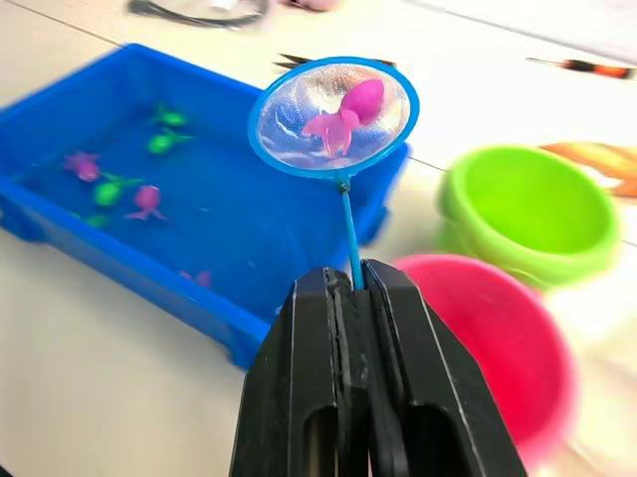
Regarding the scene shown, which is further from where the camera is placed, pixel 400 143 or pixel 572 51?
pixel 572 51

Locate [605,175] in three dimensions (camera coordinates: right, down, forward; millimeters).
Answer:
(310, -66, 416)

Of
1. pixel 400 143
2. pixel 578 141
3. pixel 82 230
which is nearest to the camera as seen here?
pixel 400 143

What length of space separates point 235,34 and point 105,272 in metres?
0.42

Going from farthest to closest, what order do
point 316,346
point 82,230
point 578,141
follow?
point 578,141, point 82,230, point 316,346

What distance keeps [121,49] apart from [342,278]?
36.9cm

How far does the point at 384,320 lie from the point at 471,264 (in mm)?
165

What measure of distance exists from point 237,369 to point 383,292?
8.54 inches

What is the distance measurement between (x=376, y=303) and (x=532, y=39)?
71.5cm

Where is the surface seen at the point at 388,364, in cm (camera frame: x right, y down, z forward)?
(1.1, 2.0, 6.2)

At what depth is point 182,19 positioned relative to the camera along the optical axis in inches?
22.97

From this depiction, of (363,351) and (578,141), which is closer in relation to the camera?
(363,351)

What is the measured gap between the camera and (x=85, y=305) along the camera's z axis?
0.29 metres

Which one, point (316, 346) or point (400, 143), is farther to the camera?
point (400, 143)

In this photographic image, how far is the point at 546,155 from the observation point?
0.900 ft

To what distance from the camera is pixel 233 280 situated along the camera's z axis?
290 mm

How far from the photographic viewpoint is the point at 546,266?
0.757 feet

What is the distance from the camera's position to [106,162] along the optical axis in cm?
35.3

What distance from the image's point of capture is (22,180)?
0.30 meters

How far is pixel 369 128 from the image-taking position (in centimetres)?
17.6

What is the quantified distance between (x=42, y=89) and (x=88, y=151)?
57 mm

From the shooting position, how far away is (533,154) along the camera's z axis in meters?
0.28

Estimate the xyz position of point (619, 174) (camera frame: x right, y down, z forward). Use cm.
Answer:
(32.0, -6.6, 41.0)
